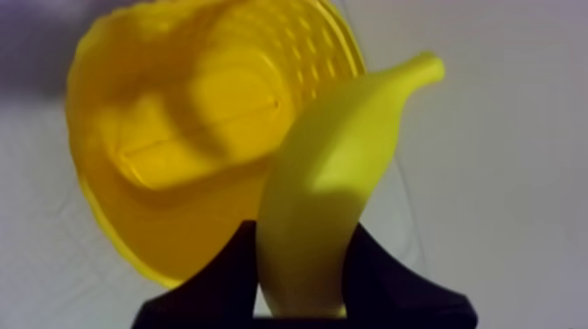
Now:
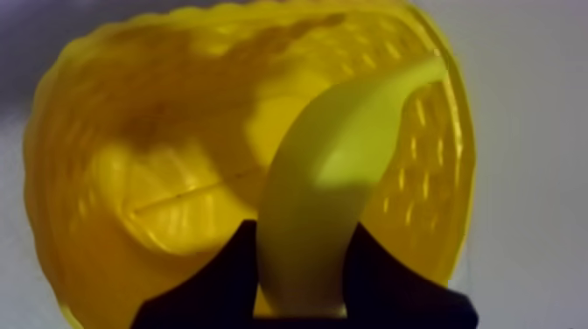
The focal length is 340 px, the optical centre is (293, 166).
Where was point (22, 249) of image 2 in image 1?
[36, 192]
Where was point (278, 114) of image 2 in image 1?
[226, 82]
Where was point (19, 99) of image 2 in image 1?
[39, 77]
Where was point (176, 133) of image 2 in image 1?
[153, 97]
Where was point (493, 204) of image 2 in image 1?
[423, 158]
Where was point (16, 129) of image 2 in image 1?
[35, 100]
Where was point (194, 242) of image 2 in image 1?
[168, 179]
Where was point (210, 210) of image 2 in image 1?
[179, 154]
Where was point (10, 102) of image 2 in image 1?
[32, 80]
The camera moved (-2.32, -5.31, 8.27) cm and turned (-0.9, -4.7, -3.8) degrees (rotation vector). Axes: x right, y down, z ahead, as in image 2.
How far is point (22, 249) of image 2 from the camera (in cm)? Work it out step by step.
In image 1: (36, 192)
Lens distortion: too large to triangulate
Depth ≈ 17.3 cm
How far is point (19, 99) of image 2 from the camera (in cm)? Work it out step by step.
In image 1: (39, 77)
Lens distortion: too large to triangulate
Depth ≈ 16.1 cm
